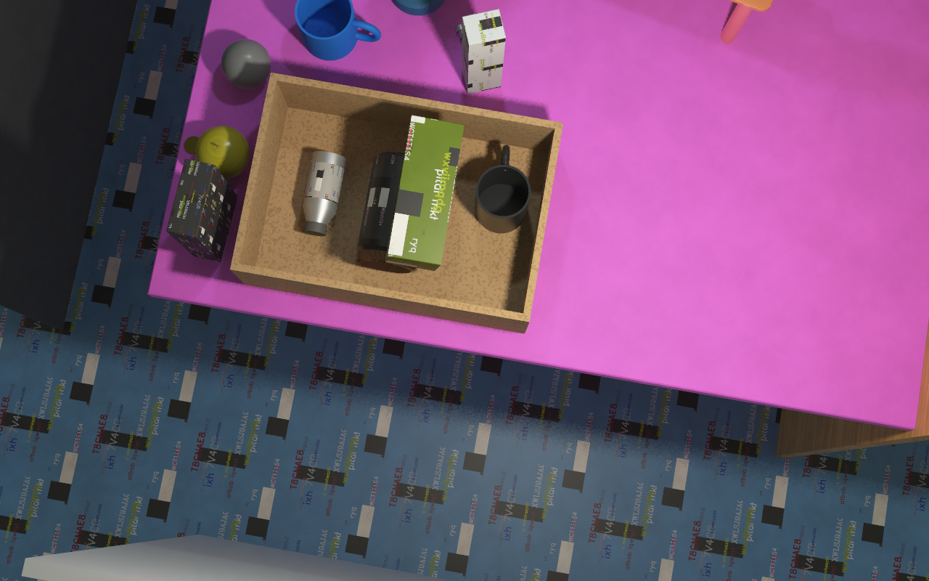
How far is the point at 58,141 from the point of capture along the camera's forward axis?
2352 millimetres

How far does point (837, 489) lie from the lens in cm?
252.2

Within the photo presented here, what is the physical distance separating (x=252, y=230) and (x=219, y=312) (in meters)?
0.875

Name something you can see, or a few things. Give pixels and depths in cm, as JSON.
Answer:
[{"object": "box", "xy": [424, 193], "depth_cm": 162.5}, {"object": "mug", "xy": [331, 27], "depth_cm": 183.9}]

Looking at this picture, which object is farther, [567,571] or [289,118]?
[567,571]

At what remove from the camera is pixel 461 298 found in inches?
70.20

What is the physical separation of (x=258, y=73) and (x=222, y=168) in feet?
0.452

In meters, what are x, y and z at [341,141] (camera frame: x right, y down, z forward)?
(-0.167, -0.202, 1.816)

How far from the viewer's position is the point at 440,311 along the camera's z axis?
1712 mm

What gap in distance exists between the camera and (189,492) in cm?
251.5

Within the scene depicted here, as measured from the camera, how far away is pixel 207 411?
2.539m

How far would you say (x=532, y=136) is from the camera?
1752 millimetres

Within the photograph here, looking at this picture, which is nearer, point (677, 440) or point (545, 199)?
point (545, 199)

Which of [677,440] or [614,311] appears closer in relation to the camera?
[614,311]

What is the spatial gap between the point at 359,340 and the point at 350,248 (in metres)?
0.785

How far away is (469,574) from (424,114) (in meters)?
1.073

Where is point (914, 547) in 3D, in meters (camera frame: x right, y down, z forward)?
(0.846, 0.482, 2.506)

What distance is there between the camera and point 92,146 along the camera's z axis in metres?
2.544
